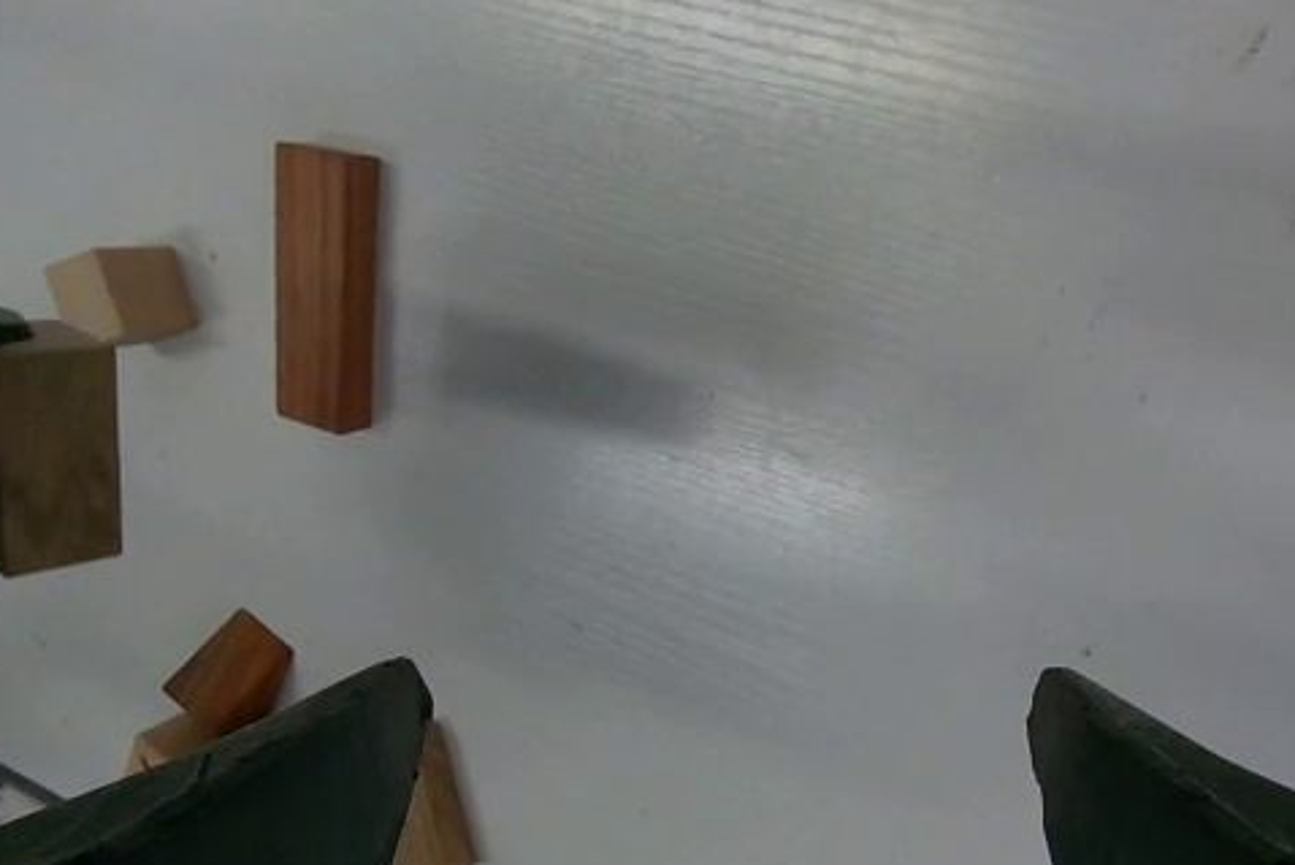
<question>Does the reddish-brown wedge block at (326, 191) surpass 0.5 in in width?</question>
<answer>yes</answer>
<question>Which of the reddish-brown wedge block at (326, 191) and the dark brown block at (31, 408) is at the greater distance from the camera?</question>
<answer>The reddish-brown wedge block is the farther one.</answer>
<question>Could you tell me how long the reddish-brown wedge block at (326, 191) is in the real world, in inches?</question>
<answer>Probably 3.5 in.</answer>
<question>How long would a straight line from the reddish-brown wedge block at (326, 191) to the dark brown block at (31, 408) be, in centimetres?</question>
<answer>Close to 11.2 cm.</answer>
